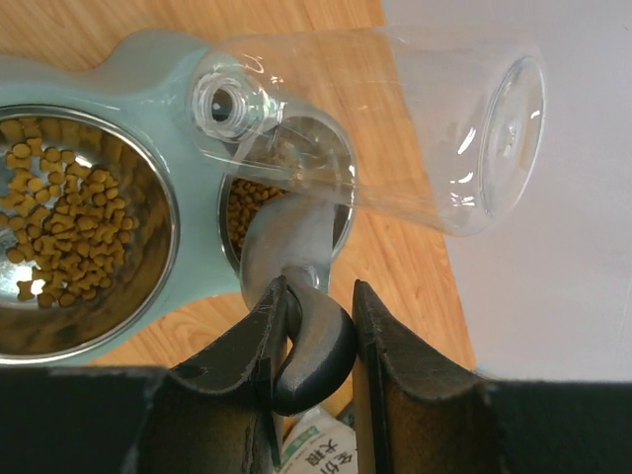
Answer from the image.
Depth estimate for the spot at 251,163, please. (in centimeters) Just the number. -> 24.6
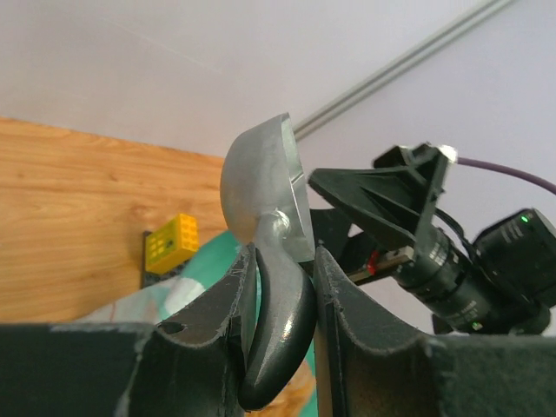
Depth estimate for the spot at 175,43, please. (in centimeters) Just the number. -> 55.7
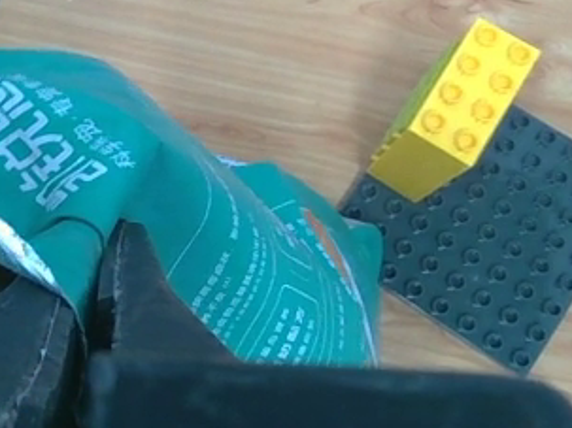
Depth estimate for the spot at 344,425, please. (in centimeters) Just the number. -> 3.5
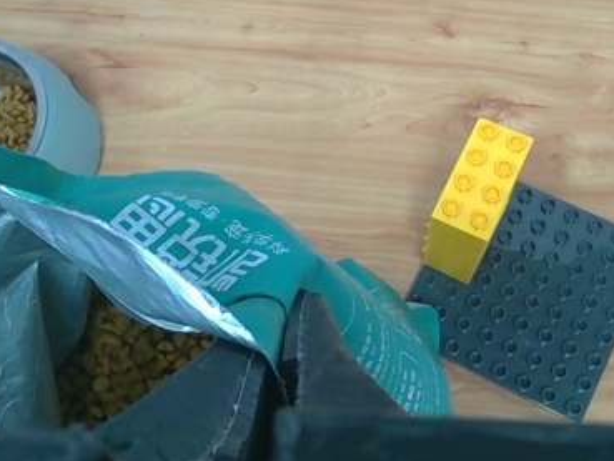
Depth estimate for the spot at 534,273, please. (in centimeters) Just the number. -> 46.2
